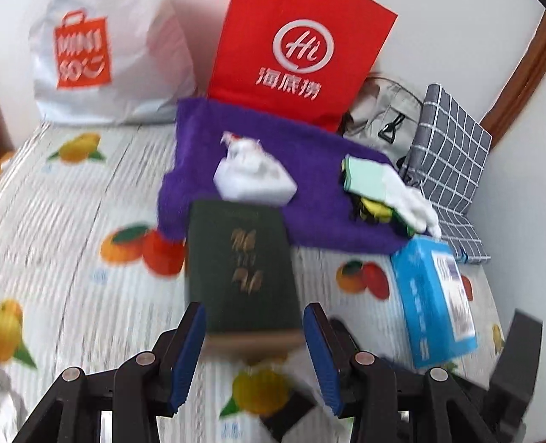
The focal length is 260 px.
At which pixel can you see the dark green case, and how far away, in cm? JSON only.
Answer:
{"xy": [242, 271], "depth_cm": 17.3}

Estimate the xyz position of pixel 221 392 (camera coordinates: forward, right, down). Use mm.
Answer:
(169, -39, 134)

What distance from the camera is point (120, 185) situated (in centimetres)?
25.0

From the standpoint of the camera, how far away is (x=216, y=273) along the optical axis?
166mm

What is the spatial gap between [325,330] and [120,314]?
17.2cm

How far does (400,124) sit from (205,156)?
35.7cm

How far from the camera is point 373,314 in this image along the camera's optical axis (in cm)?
26.6

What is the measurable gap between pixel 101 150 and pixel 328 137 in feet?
1.108

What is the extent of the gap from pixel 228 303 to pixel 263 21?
1.117 ft

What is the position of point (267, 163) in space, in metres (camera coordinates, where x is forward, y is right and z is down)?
(0.275, -0.006, -0.063)

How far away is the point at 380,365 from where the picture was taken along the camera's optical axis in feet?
0.229

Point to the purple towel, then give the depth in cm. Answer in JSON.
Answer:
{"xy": [318, 203], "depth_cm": 33.2}

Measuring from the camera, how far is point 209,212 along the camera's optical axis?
0.193m

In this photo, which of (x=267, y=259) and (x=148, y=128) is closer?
(x=267, y=259)

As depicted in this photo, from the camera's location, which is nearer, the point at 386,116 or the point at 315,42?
the point at 315,42

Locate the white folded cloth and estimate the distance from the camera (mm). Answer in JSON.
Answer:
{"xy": [255, 180], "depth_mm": 262}

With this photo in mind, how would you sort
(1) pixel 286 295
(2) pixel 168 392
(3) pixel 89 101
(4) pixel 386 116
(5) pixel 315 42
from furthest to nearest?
(4) pixel 386 116 > (5) pixel 315 42 > (3) pixel 89 101 > (1) pixel 286 295 > (2) pixel 168 392

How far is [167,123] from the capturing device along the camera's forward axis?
0.340 m

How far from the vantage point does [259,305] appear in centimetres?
16.3

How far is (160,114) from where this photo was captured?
1.022ft
